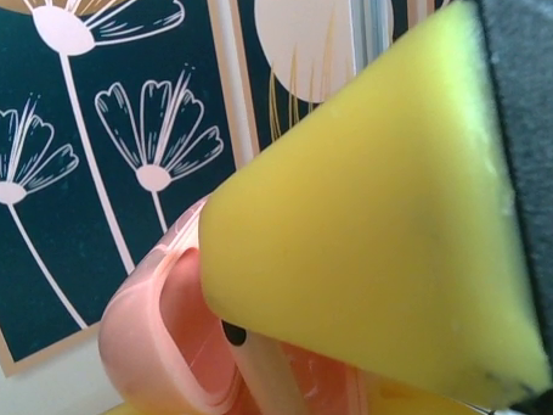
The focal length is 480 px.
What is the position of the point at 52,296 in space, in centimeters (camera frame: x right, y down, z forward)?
(-22.8, 9.1, 49.2)

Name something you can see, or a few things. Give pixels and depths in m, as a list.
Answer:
- pink earbud (266, 393): 0.065 m

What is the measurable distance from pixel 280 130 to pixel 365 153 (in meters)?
0.63

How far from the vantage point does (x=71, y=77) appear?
0.47 m

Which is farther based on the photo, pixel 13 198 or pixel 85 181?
pixel 85 181

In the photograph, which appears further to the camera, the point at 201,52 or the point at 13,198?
the point at 201,52

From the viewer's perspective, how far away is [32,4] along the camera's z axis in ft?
1.44

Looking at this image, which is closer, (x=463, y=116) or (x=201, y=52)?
(x=463, y=116)

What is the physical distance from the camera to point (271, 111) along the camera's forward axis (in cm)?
65.0

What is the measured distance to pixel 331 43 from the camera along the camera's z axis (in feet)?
2.31

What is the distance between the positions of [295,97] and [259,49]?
0.294 feet

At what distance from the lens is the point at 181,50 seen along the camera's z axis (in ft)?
1.79

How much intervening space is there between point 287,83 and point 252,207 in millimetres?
631

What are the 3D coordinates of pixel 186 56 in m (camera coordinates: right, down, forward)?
(-0.102, -0.171, 0.551)

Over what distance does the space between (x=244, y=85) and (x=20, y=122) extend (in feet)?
0.88

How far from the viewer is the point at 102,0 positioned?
18.85 inches

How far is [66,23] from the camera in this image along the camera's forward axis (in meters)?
0.46

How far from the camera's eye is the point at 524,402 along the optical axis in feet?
0.12
